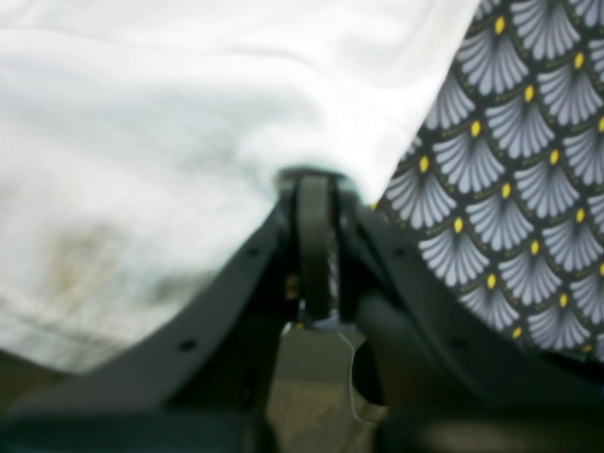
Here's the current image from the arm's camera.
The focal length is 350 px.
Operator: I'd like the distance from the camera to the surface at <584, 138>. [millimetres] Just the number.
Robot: 138
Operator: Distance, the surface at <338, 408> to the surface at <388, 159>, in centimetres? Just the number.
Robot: 103.6
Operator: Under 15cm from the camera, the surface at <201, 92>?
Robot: yes
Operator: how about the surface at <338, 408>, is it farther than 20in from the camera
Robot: yes
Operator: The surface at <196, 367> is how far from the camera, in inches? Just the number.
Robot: 2.1
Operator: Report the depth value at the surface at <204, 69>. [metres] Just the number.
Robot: 0.109
